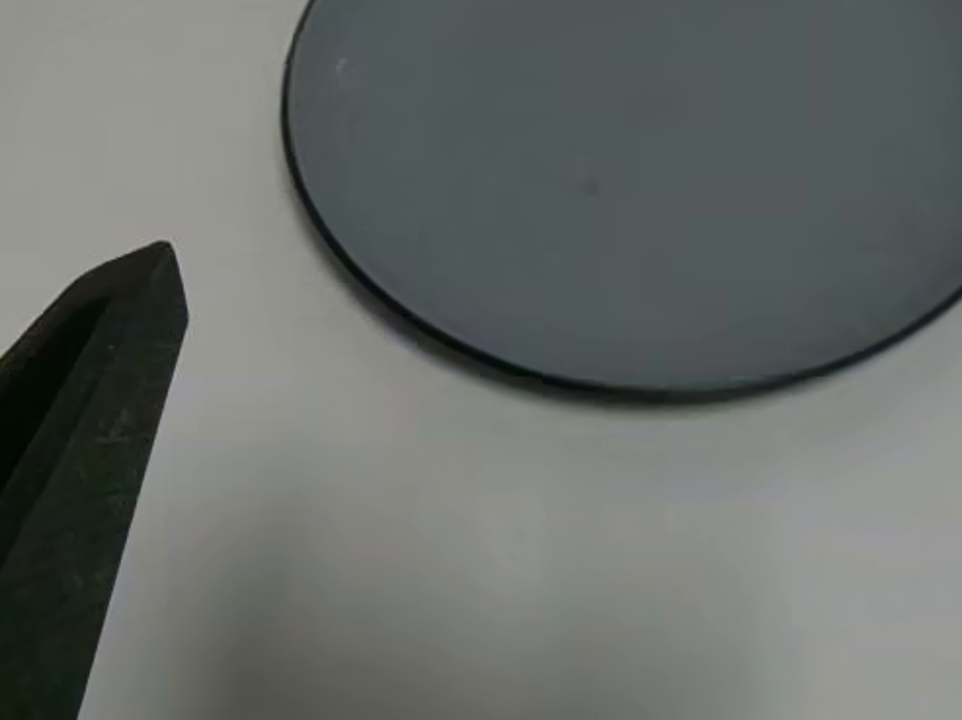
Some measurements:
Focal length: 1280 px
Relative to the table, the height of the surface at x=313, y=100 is 2 centimetres.
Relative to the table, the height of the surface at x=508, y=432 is 0 centimetres.
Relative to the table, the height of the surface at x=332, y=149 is 2 centimetres.
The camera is 30 centimetres above the table.
